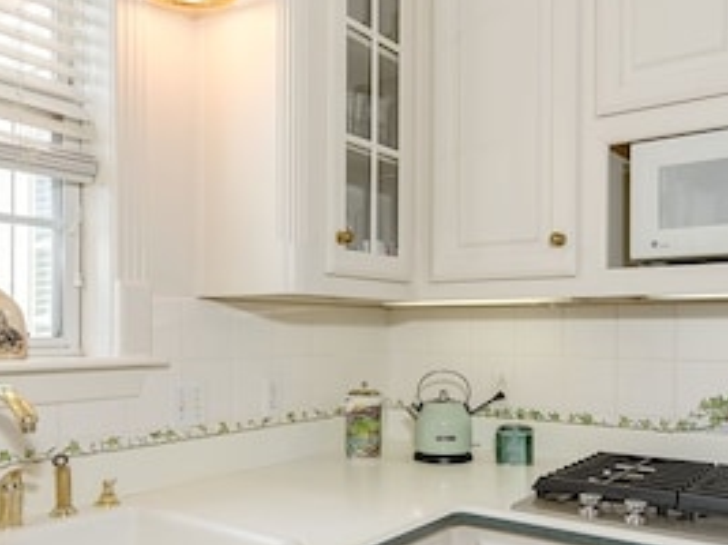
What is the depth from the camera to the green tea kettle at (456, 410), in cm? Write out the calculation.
Opposite edges: (413, 397), (506, 397)
Real span parallel to the image plane ≈ 25.6 cm
Apparent span = 506 - 413 = 93 px
Focal length ≈ 740 px
Distance = focal length * real span / apparent span = 740 * 25.6 / 93 = 203.7 cm
